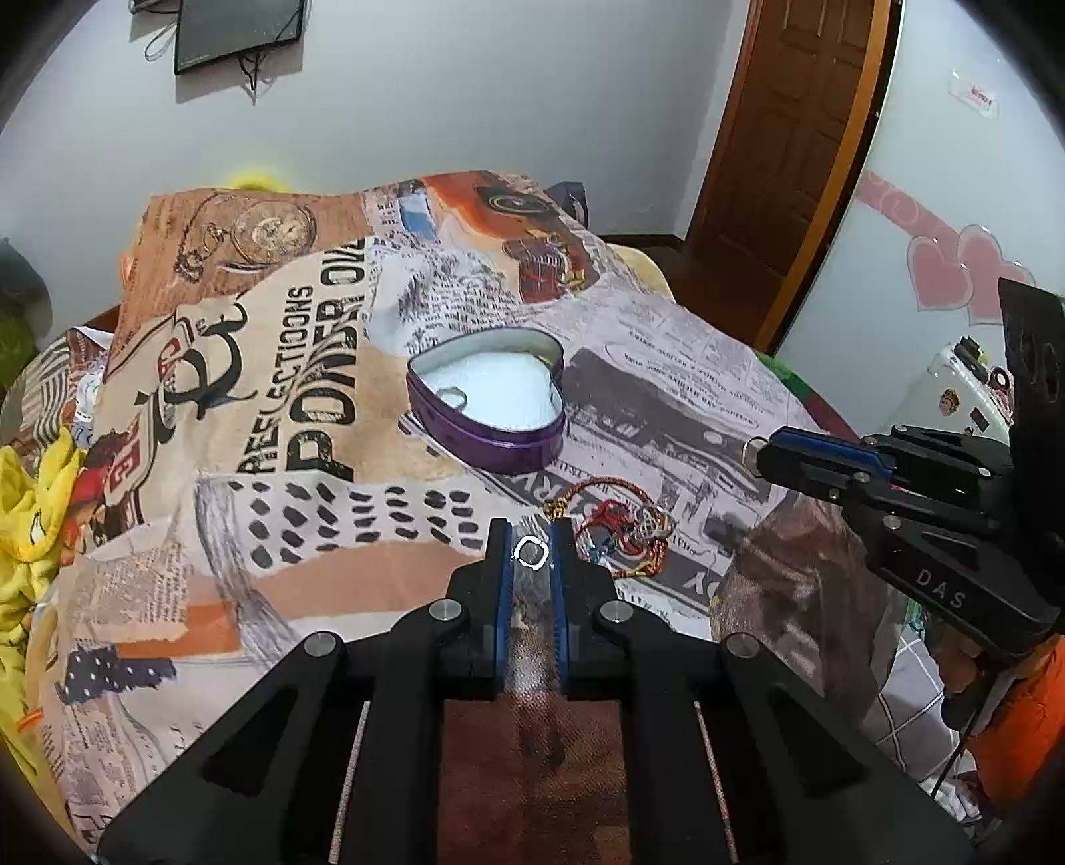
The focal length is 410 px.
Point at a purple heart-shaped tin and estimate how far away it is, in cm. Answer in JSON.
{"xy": [493, 446], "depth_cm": 21.6}
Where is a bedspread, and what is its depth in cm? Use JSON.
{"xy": [266, 465], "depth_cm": 17.7}
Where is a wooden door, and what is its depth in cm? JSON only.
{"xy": [792, 134], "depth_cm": 118.4}
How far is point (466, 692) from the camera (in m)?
0.07
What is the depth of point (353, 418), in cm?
21.9
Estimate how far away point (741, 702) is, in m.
0.05
